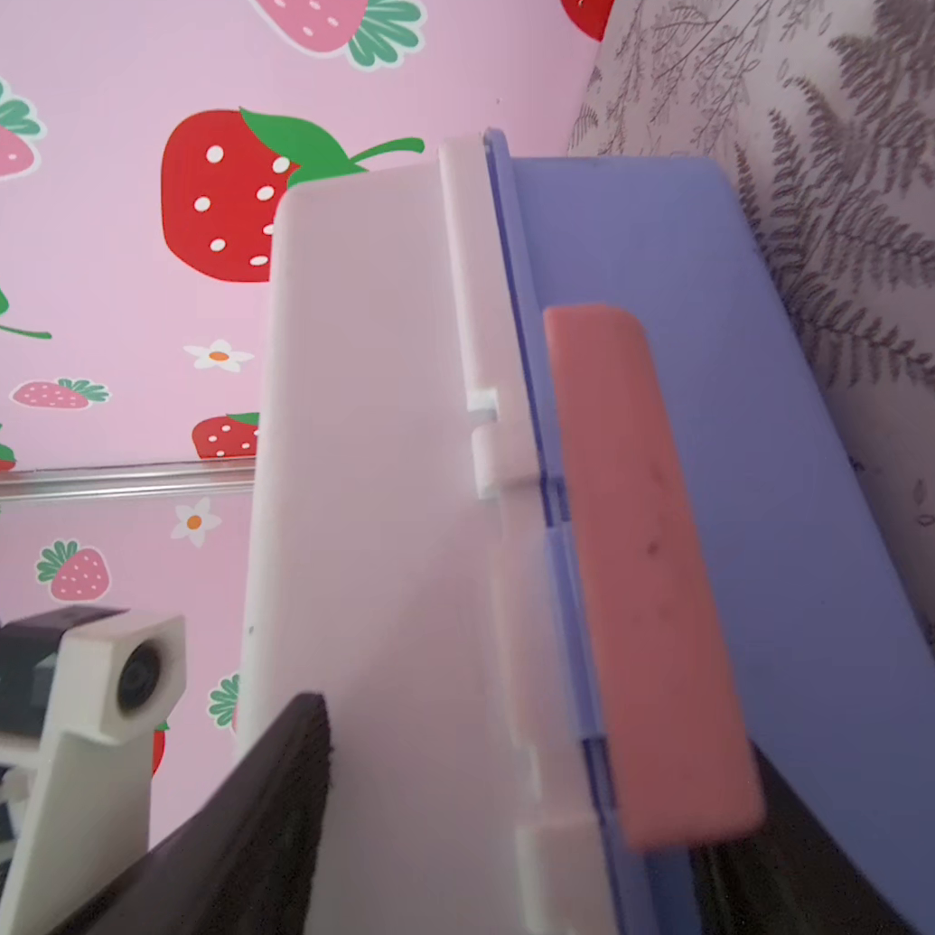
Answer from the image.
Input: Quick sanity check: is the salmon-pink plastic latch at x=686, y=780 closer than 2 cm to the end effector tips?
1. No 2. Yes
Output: 1.
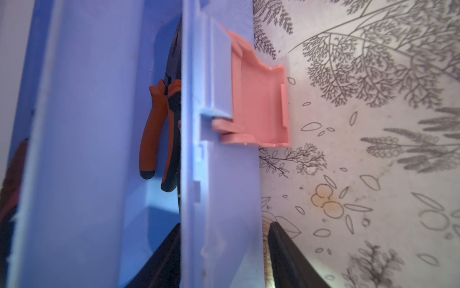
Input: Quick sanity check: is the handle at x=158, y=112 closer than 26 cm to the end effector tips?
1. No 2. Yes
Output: 2.
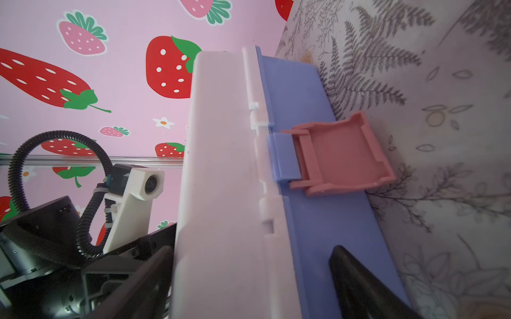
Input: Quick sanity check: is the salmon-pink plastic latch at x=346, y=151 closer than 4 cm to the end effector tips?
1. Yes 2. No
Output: 2.
